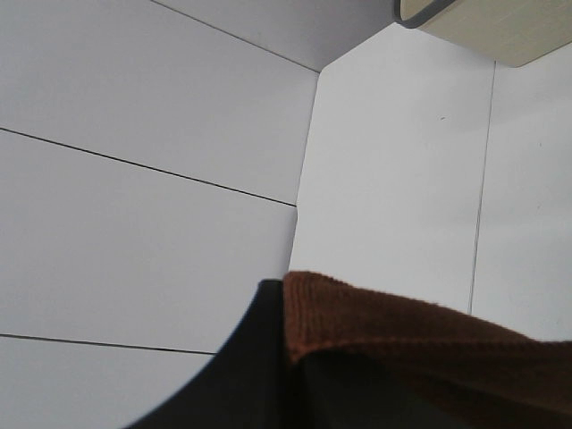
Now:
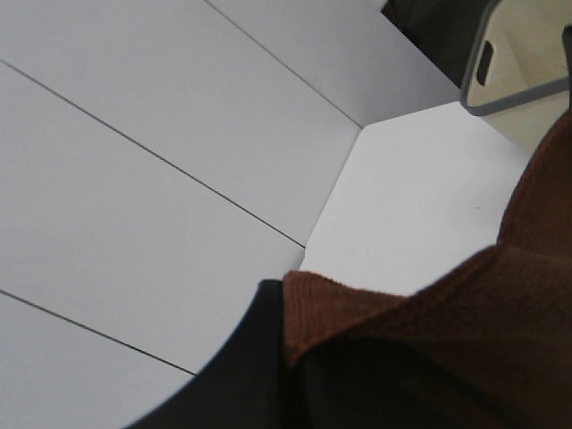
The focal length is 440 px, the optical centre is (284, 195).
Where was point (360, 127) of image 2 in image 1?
[317, 71]
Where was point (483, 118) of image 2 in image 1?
[421, 28]
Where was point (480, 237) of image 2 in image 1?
[452, 147]
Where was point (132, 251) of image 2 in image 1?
[129, 259]
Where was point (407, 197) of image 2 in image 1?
[377, 128]
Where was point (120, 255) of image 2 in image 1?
[118, 266]
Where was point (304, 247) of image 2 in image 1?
[294, 205]
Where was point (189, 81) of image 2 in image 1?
[131, 77]
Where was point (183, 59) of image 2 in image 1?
[118, 56]
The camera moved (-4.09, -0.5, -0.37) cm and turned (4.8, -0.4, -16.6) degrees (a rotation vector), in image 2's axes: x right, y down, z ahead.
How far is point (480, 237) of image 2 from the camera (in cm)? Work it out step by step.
In image 1: (452, 147)
Lens distortion: small
Without the rotation = (452, 147) rotated by (-4.8, 0.4, 16.6) degrees = (457, 234)
Disparity in x = 457 - 480 = -23 px
Pixels from centre = 457 - 284 = 173 px
Depth = (focal length · move right - pixels from centre · move ahead) / disparity = (440 · (-4.09) - 173 · (-0.37)) / (-23) = (-1799.6 - (-64.01)) / (-23) = -1735.59 / (-23) = 75.5 cm
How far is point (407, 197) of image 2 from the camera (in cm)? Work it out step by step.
In image 1: (377, 128)
Lens distortion: small
Without the rotation = (377, 128) rotated by (-4.8, 0.4, 16.6) degrees = (389, 194)
Disparity in x = 389 - 407 = -18 px
Pixels from centre = 389 - 284 = 105 px
Depth = (focal length · move right - pixels from centre · move ahead) / disparity = (440 · (-4.09) - 105 · (-0.37)) / (-18) = (-1799.6 - (-38.85)) / (-18) = -1760.75 / (-18) = 97.8 cm
